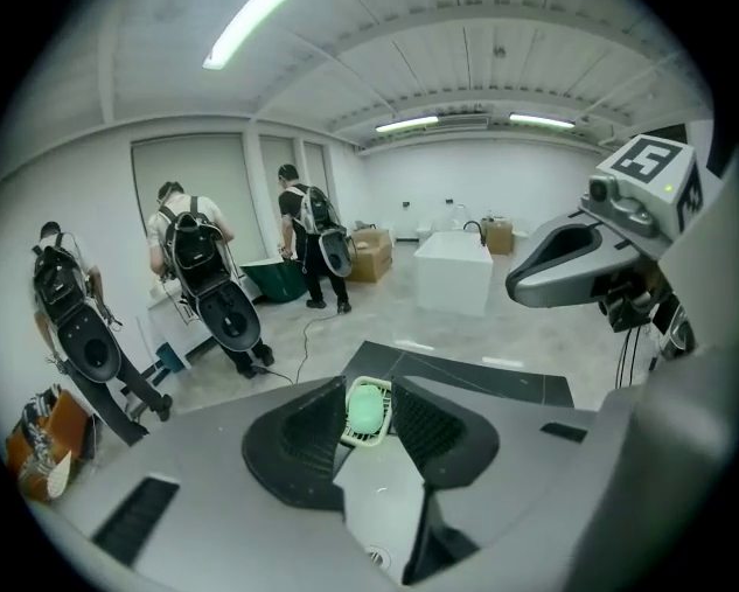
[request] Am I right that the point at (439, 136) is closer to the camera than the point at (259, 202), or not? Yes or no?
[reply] no
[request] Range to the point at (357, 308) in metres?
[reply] 2.04
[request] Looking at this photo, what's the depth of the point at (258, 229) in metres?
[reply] 2.42
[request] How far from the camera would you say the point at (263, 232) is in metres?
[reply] 2.44
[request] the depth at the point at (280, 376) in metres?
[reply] 1.25
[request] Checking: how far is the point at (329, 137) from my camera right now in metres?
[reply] 2.99
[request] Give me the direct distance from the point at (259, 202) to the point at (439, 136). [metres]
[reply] 3.84
